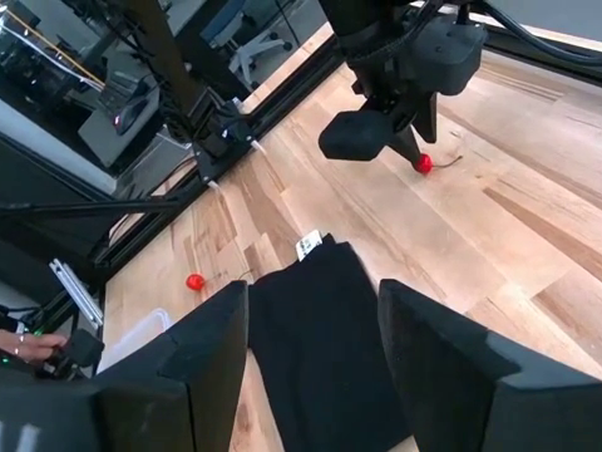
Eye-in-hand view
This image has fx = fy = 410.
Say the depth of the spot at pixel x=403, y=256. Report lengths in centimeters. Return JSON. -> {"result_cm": 42}
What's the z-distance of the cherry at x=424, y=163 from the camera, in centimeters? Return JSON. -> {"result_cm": 46}
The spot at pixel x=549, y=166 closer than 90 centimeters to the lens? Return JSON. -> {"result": true}
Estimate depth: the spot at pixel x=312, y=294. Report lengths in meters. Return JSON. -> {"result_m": 0.45}
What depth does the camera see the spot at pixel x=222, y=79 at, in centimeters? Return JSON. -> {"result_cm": 122}
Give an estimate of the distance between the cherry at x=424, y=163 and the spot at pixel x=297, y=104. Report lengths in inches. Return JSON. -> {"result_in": 14}
